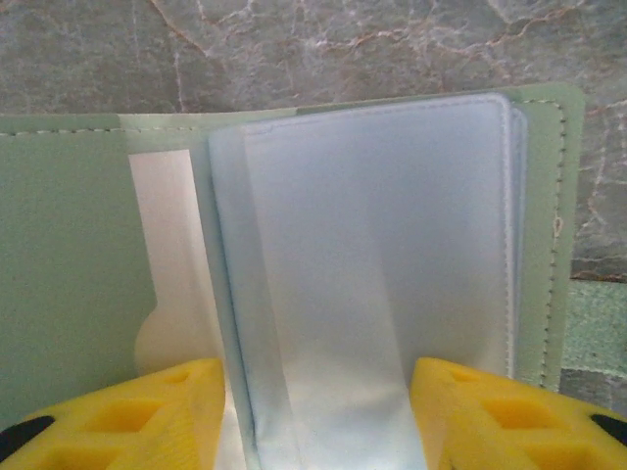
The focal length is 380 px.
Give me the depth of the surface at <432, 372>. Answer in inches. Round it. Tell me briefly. About 3 in.
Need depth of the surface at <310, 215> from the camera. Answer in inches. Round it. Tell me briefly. 3 in, roughly.
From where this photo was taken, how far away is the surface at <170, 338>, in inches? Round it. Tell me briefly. 3 in.
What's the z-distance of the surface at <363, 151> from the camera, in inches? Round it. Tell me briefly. Its depth is about 3 in.
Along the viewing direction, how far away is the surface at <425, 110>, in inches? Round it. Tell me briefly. It's roughly 3 in from the lens.
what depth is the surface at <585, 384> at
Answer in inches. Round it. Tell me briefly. That's 4 in.
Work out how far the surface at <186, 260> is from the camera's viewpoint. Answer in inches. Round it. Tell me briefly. Around 3 in.
